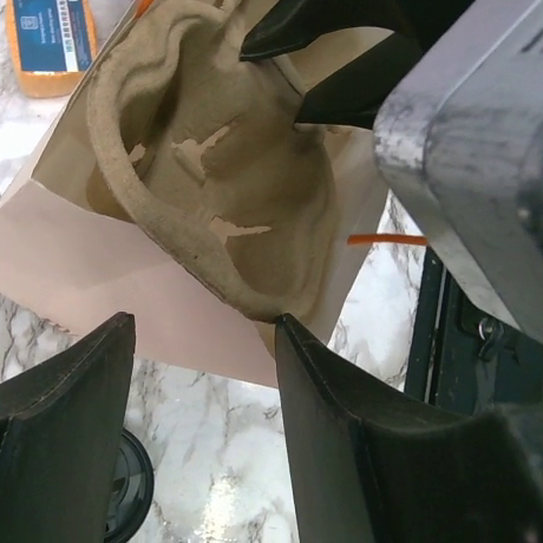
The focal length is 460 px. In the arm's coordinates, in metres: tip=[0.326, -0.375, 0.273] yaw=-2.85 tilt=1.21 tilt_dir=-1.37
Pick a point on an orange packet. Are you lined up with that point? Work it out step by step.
Orange packet: pixel (48, 36)
Where the gripper would land if lowered straight down: (143, 384)
Error right in the image ≈ -0.102 m
Error up in the image ≈ 0.295 m
Image right, in the arm's axes = (cos(yaw), sin(yaw)) = (cos(-2.85), sin(-2.85)) = (-0.958, -0.287)
Image up, in the arm's axes = (-sin(yaw), cos(yaw)) = (0.287, -0.958)
Move = error right × image right + error up × image up = -0.102 × (-0.958, -0.287) + 0.295 × (0.287, -0.958) = (0.182, -0.253) m
Goal = tip + move = (0.326, -0.375) + (0.182, -0.253) = (0.508, -0.628) m
Length of the move = √(0.182² + (-0.253)²) = 0.312 m
Lined up (within 0.02 m)? 0.312 ≥ 0.02, so no
